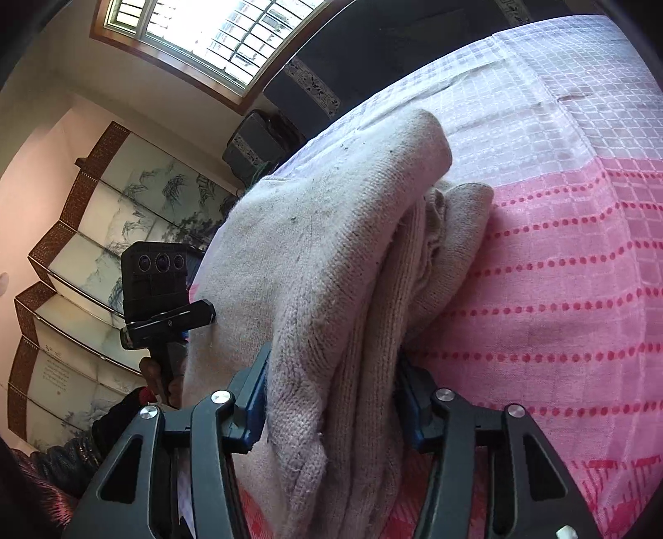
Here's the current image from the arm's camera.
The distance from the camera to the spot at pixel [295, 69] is thirty-five inches.
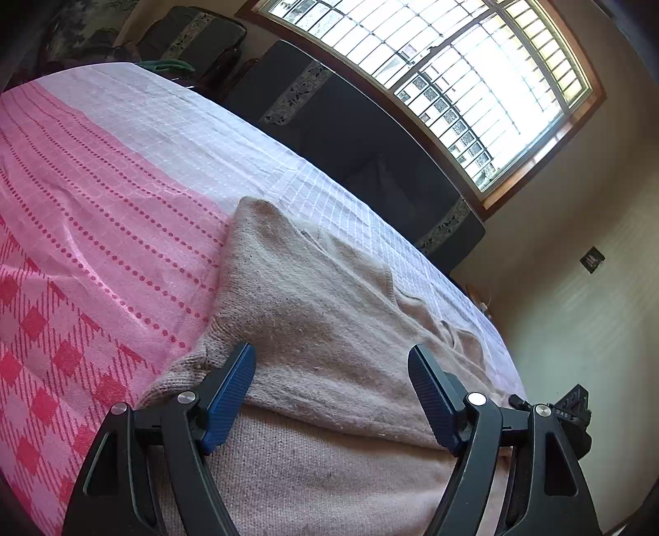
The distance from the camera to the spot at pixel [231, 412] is three inches.
